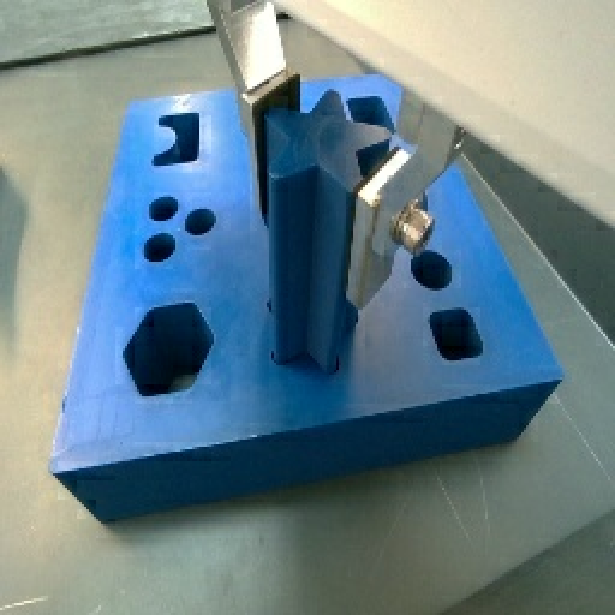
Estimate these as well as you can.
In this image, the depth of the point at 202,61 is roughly 43.5 centimeters.
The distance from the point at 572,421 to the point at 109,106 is 44.8 centimeters.
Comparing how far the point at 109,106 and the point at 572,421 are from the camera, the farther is the point at 109,106.
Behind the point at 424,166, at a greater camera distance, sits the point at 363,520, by 8.7 centimeters.
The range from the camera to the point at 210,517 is 19.1 centimeters.
